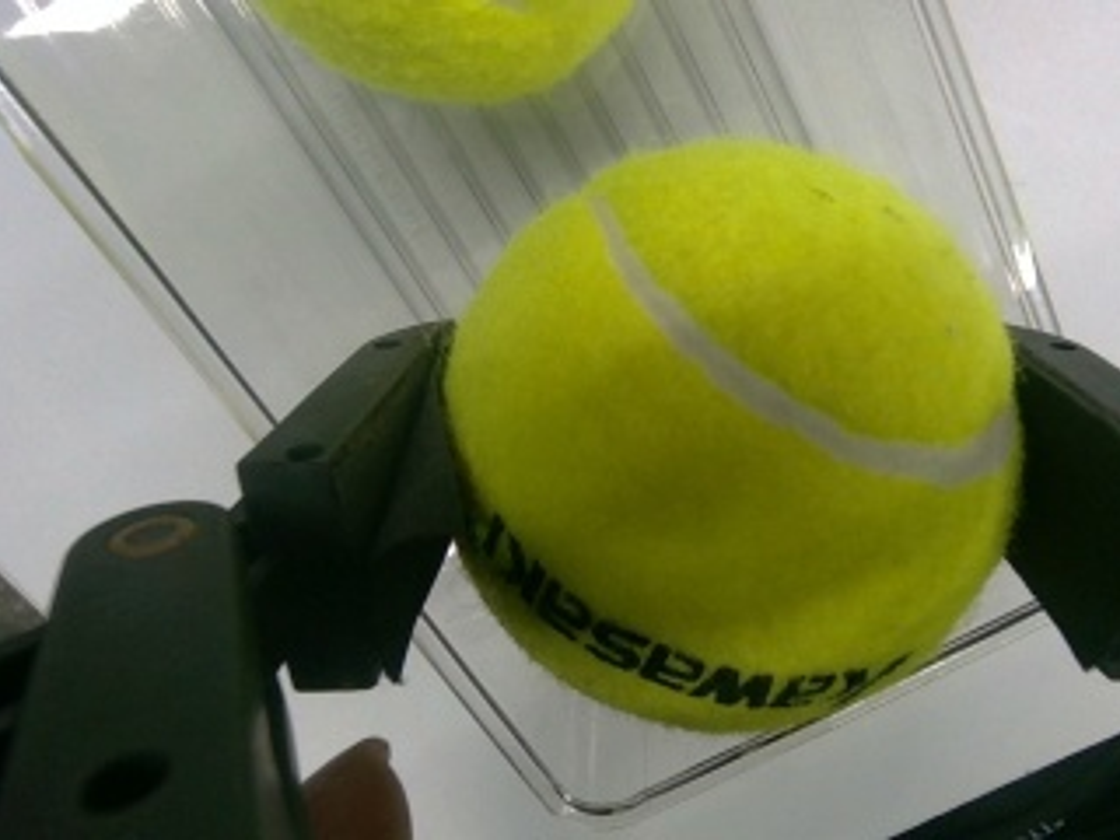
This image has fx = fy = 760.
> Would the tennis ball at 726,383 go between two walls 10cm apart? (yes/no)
Yes.
